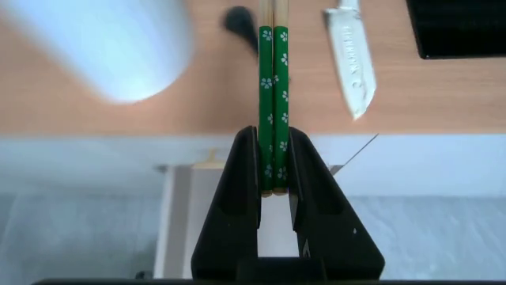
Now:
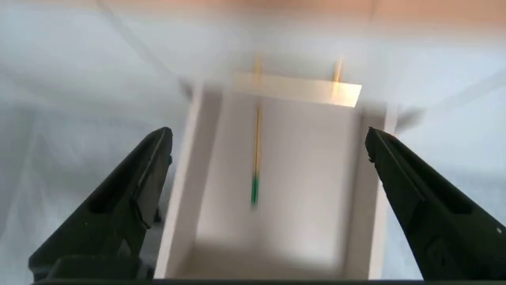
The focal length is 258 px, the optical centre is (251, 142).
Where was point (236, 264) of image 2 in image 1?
out of view
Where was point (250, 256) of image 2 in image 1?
out of view
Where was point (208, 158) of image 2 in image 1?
[185, 221]
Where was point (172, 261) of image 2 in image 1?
out of view
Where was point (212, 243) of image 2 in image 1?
out of view
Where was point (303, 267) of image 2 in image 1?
out of view
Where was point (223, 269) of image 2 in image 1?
out of view
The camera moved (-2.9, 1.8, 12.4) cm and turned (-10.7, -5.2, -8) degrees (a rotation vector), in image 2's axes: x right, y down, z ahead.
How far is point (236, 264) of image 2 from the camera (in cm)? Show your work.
In image 1: out of view, so can't triangulate
Depth by eye ≈ 55.4 cm
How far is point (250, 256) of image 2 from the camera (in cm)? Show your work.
In image 1: out of view, so can't triangulate
Depth by eye ≈ 55.4 cm
